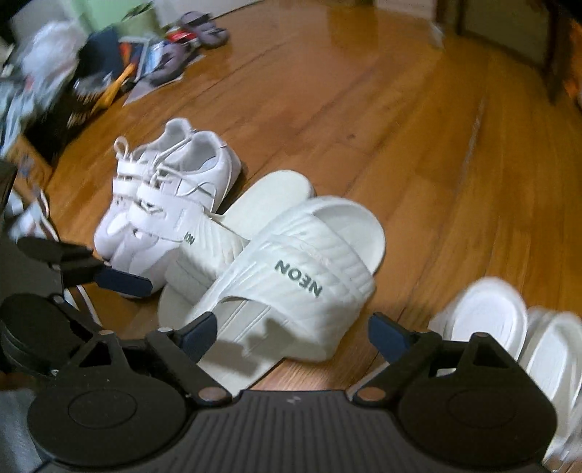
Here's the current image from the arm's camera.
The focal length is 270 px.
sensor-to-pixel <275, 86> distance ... 52.9 cm
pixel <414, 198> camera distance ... 33.4 cm
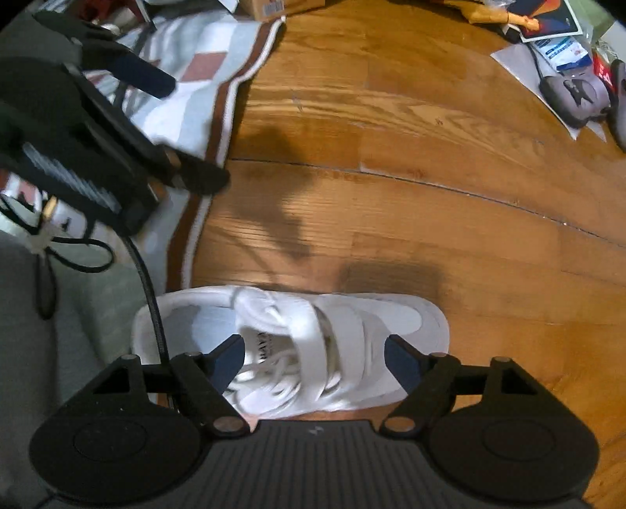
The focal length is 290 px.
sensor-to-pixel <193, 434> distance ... 5.1 cm
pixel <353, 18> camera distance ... 36.3 cm
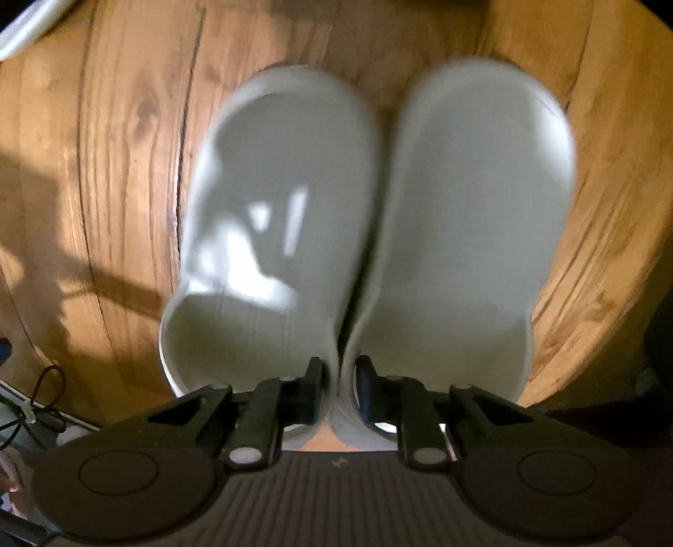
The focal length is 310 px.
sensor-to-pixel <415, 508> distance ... 4.2 cm
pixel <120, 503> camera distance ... 3.6 cm
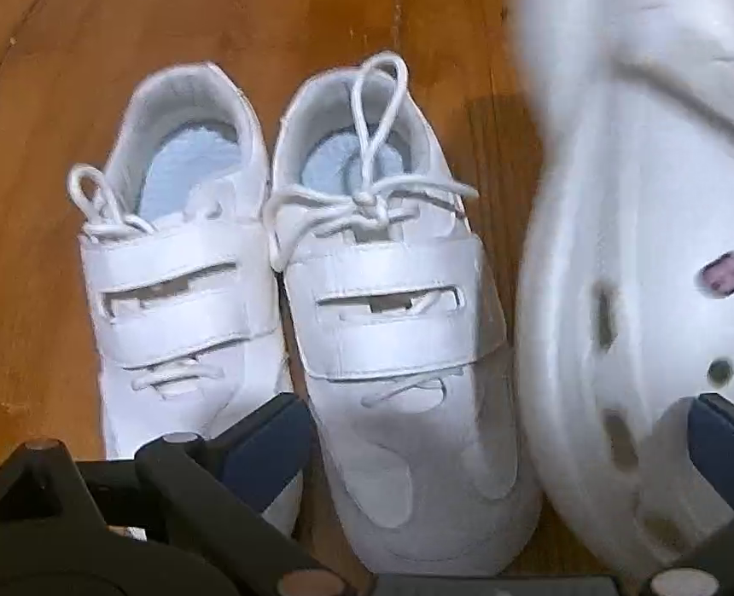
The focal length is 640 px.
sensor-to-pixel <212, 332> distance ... 25.6 cm
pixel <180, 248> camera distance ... 25.3 cm
